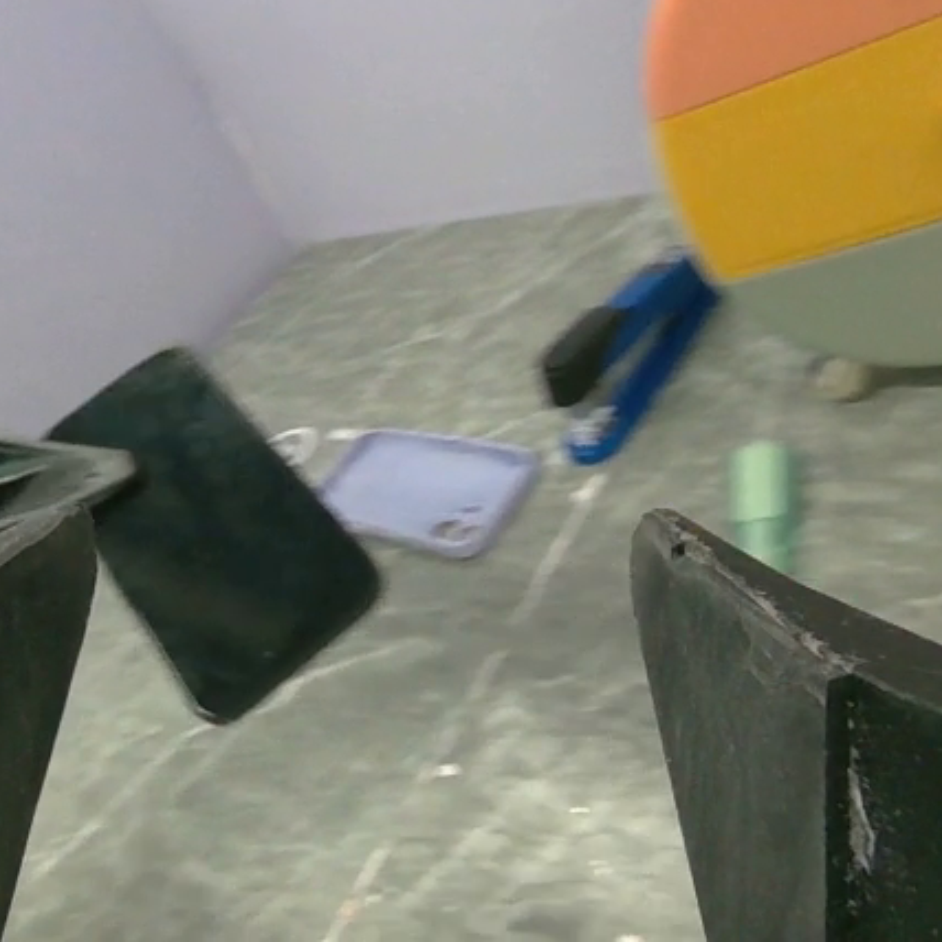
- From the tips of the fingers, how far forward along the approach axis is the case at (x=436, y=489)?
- 24.9 cm
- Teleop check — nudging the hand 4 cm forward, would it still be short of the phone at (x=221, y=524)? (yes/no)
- Yes
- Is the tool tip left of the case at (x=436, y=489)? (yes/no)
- Yes
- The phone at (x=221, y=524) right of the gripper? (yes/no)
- No
